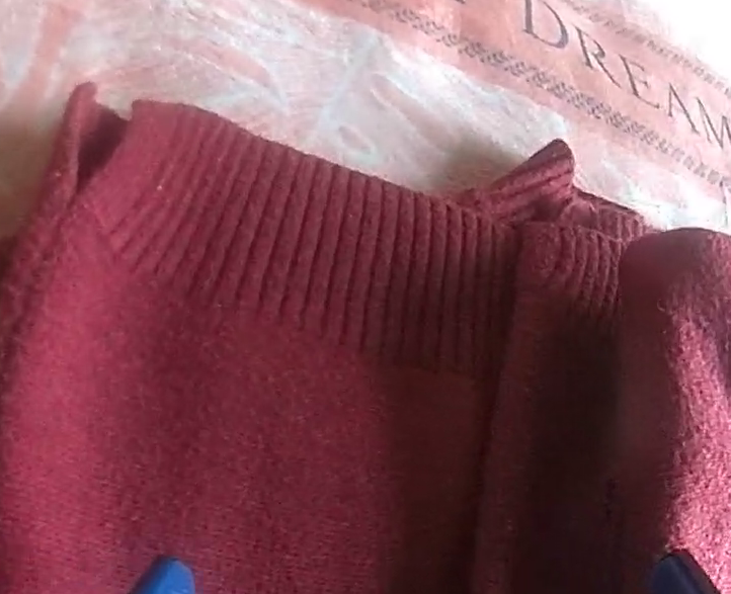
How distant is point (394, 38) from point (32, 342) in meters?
0.211

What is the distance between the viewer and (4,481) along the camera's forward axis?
11.9cm

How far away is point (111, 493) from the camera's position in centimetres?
14.1

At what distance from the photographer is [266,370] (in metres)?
0.173

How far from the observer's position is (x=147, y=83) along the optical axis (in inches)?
8.47

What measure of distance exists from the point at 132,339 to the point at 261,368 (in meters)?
0.037

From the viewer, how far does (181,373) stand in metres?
0.163

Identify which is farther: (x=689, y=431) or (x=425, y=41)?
(x=425, y=41)

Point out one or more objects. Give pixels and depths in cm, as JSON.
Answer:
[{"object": "maroon sweater", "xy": [261, 467], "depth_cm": 16.0}, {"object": "folded-over panel", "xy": [676, 507], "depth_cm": 14.1}]

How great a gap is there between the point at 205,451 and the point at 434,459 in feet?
0.225

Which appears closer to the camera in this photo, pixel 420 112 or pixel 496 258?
pixel 496 258

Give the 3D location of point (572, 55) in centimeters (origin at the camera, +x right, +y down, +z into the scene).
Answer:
(11.6, -14.5, 33.1)

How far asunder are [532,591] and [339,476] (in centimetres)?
6.6

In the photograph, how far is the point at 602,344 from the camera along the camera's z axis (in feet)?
0.658

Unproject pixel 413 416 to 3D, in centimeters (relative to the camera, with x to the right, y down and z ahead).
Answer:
(1.4, 3.6, 18.5)

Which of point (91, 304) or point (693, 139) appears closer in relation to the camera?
point (91, 304)

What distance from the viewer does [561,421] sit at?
0.187m

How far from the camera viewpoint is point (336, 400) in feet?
0.583
